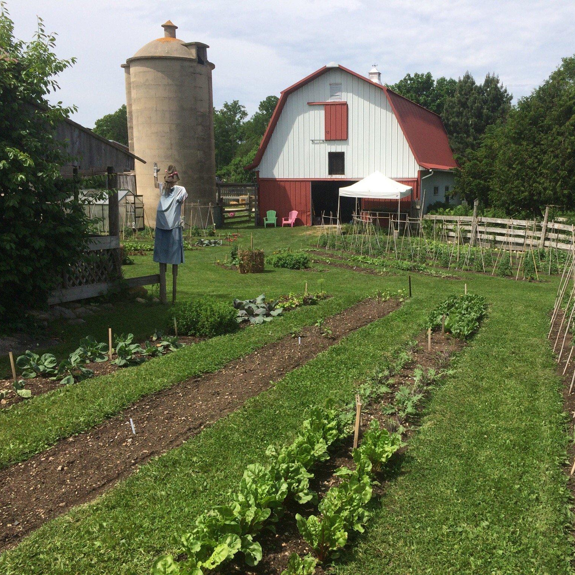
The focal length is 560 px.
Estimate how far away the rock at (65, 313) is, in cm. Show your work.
Edge pixels: (52, 308), (77, 317)
Actual size ≈ 43.9 cm
Size in the image = sqrt((77 - 52)^2 + (317 - 308)^2) = 27 px
Distance from the camera = focal length * actual size / size in the image = 560 * 43.9 / 27 = 910.5 cm
